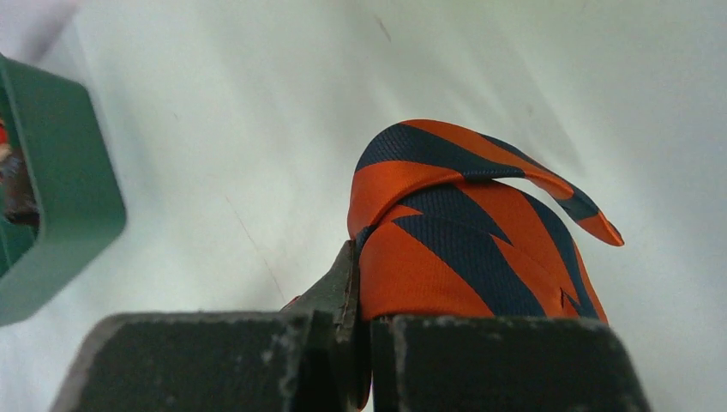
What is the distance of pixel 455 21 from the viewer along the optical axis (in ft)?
0.833

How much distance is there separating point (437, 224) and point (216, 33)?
35.8cm

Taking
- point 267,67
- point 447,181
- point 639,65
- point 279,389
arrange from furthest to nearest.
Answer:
1. point 267,67
2. point 639,65
3. point 447,181
4. point 279,389

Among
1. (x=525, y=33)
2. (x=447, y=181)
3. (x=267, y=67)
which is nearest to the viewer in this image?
(x=447, y=181)

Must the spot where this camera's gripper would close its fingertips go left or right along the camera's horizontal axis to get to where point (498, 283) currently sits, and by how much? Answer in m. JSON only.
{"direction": "right", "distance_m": 0.031}

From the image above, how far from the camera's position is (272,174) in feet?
1.063

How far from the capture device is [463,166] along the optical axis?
111 millimetres

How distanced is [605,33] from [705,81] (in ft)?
0.187

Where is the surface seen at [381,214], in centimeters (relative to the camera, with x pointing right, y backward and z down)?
(0.4, -10.9, 0.2)

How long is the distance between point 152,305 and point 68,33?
0.384 m

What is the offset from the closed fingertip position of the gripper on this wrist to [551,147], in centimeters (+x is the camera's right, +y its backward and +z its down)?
(11.5, -7.7, -5.4)

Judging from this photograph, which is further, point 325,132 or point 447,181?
point 325,132

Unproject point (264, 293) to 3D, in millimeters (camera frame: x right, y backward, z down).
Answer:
(-90, -326, 77)

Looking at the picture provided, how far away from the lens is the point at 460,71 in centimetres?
25.2

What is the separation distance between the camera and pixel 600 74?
21.5cm

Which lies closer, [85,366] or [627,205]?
[85,366]

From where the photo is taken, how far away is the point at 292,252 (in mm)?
313

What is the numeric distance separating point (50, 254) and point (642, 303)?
504mm

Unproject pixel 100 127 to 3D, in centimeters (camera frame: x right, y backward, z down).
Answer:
(-32.5, -44.5, -9.6)

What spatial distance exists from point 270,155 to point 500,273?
0.896ft

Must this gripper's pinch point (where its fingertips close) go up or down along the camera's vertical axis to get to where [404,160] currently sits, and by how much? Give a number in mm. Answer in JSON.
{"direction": "up", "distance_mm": 32}

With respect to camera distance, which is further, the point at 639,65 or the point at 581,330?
the point at 639,65

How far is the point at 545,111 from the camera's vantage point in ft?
0.747

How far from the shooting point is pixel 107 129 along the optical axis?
0.439m

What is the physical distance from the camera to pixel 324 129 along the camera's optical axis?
0.987ft

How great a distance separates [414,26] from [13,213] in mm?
405

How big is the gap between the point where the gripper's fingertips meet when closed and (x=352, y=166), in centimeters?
14.8
